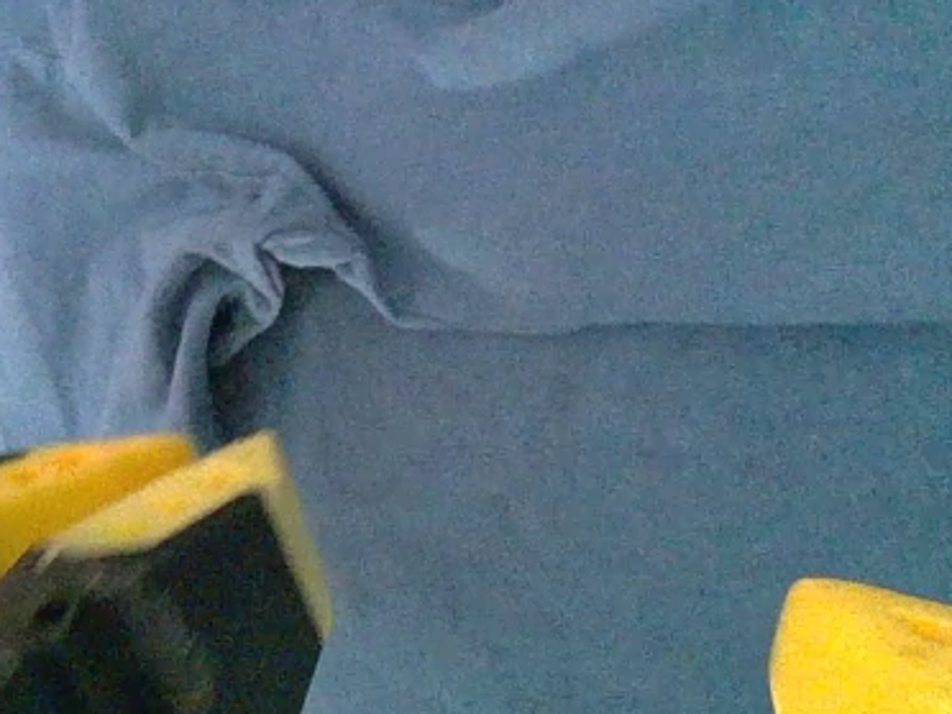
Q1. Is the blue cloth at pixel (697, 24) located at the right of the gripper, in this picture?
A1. Yes

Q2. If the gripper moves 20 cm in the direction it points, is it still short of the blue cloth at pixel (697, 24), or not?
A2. No

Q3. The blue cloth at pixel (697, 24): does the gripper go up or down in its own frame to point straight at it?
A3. Up

